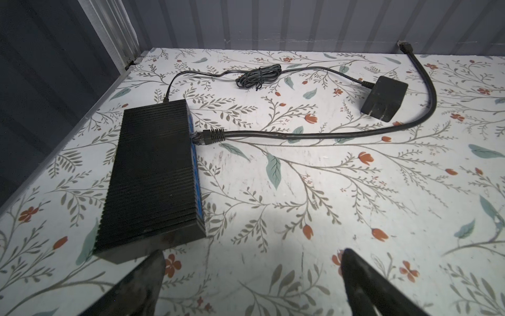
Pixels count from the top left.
Q: lateral offset of the wall adapter seen at column 383, row 102 from the gripper fingers? No need to be exact. Say it as you would aloud.
A: six inches right
Q: Please say whether the ribbed black box seen at column 151, row 215 lies to the right of the robot's hand.
A: no
Q: how far is the wall adapter seen at column 383, row 102 in front of gripper along the direction its pointing
No need to be exact. Say it as you would aloud.
A: six inches
Q: Measure how far the wall adapter seen at column 383, row 102 sits above or below the gripper's centerline in the wrist view. No need to be exact. Say it as you would aloud.
A: two inches up
